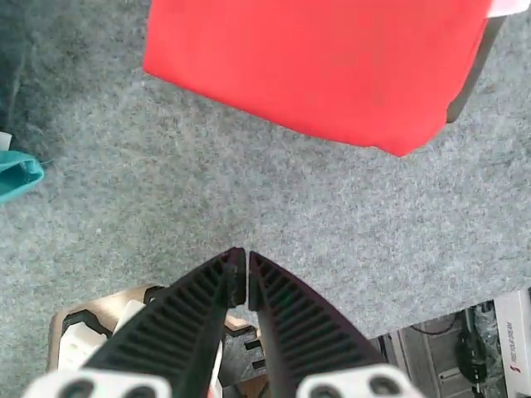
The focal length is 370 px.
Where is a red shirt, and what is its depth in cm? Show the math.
Position in the image: (315, 57)
Opposite edges: (158, 78), (477, 78)
Span in the image = 477 - 158 = 319 px
True span ≈ 16.0 cm
Depth = focal length · true span / span in the image = 370 · 16.0 / 319 = 18.6 cm
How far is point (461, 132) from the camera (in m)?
0.238
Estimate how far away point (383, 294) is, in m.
0.266
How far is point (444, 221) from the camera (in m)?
0.255
